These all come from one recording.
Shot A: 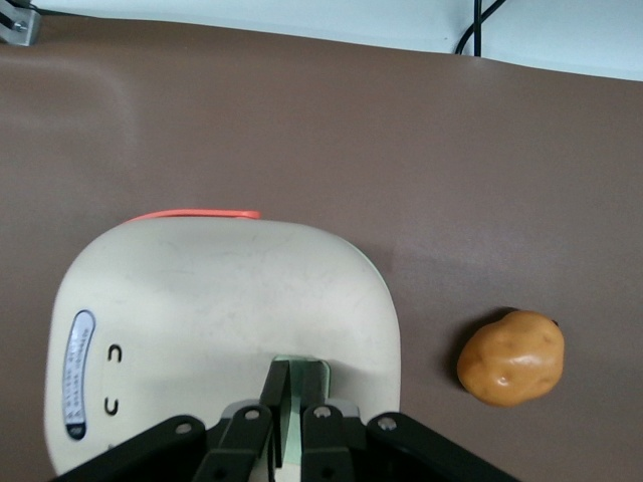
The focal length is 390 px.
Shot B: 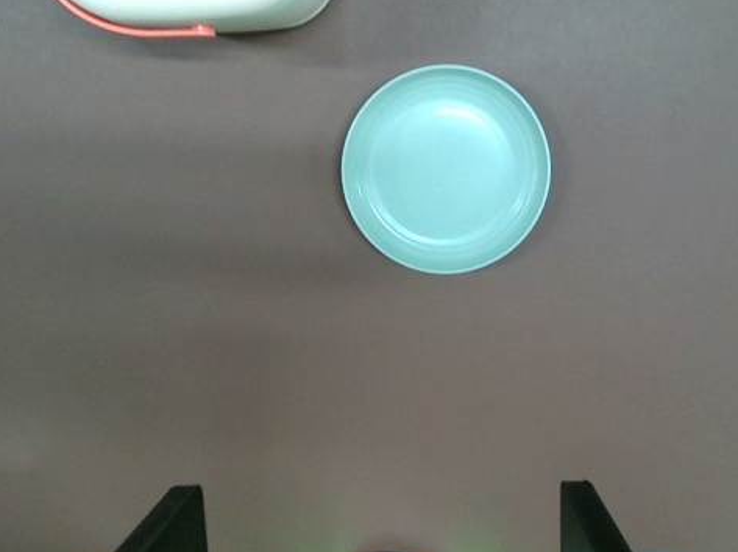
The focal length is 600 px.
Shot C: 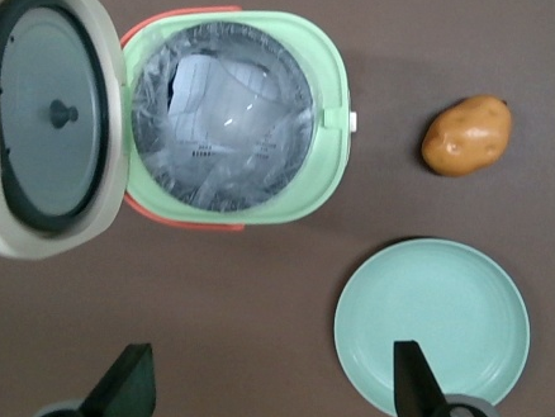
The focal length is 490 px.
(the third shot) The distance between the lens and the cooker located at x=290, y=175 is 35.5 cm.
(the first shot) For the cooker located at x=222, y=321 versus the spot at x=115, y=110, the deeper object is the spot at x=115, y=110.
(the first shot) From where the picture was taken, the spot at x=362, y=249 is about 38.0 cm away.
